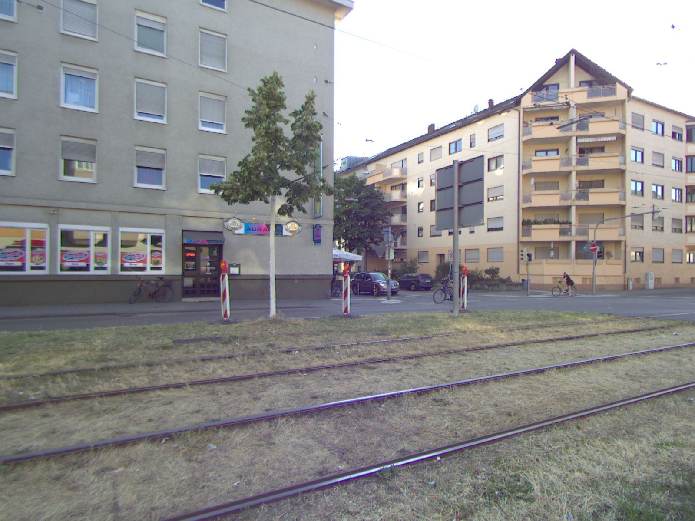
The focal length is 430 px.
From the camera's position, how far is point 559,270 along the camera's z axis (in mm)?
34456

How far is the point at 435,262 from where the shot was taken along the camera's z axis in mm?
42226

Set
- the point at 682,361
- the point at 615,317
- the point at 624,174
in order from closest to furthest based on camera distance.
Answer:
1. the point at 682,361
2. the point at 615,317
3. the point at 624,174

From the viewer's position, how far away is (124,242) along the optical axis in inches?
713

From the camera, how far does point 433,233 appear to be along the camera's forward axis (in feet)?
154

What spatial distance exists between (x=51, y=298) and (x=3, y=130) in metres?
6.12

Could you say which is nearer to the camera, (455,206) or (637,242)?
(455,206)

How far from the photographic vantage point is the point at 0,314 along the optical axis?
535 inches

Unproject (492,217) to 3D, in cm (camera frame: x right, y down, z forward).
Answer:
(1370, -387, 3980)

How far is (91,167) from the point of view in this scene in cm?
1754

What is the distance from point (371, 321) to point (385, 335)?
179cm

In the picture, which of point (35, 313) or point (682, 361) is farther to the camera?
point (35, 313)

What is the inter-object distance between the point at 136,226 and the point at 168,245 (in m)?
1.42

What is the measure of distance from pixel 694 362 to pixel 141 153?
758 inches

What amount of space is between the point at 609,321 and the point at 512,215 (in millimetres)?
28343

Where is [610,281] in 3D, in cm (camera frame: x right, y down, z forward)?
(2175, 171, 3425)

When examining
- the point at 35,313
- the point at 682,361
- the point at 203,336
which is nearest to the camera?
the point at 682,361

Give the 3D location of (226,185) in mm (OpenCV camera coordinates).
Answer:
(-2507, -1499, 9089)

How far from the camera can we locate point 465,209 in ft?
38.5

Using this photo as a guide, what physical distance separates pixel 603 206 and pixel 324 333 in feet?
116

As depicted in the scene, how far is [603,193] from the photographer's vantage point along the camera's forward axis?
1320 inches

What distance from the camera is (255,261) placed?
20.5 metres
